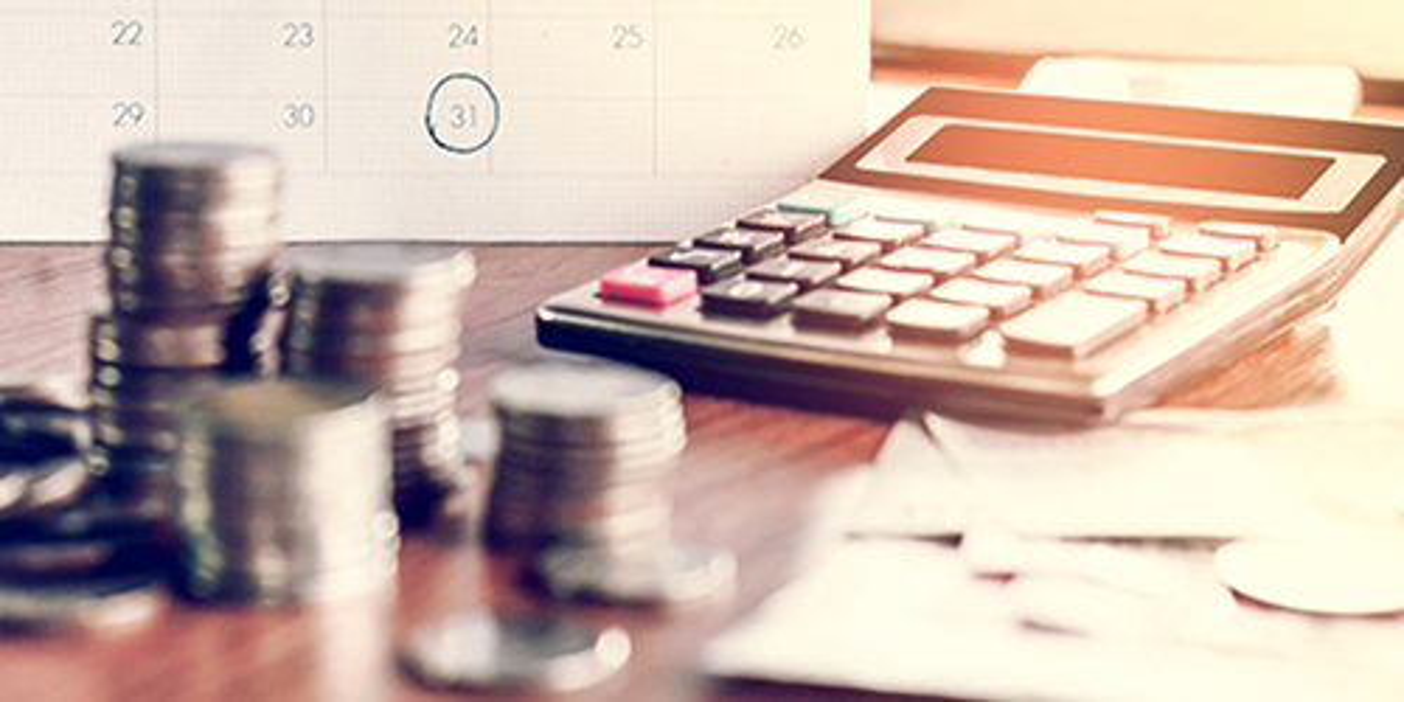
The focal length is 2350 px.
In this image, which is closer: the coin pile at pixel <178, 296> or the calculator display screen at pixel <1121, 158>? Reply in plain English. Out of the coin pile at pixel <178, 296> and the calculator display screen at pixel <1121, 158>, closest to the camera is the coin pile.
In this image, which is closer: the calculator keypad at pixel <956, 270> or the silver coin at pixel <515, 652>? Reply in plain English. Out of the calculator keypad at pixel <956, 270> and the silver coin at pixel <515, 652>, closest to the camera is the silver coin.
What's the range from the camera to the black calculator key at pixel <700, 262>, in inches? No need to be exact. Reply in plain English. Measured from the camera, the black calculator key at pixel <700, 262> is 15 inches away.
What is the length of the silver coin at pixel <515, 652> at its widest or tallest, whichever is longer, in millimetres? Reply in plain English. The longest visible dimension of the silver coin at pixel <515, 652> is 25 millimetres.
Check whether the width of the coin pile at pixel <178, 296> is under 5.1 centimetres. Yep
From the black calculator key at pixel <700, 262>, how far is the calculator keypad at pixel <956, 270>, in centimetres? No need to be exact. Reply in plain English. The straight-line distance between the black calculator key at pixel <700, 262> and the calculator keypad at pixel <956, 270> is 4 centimetres.
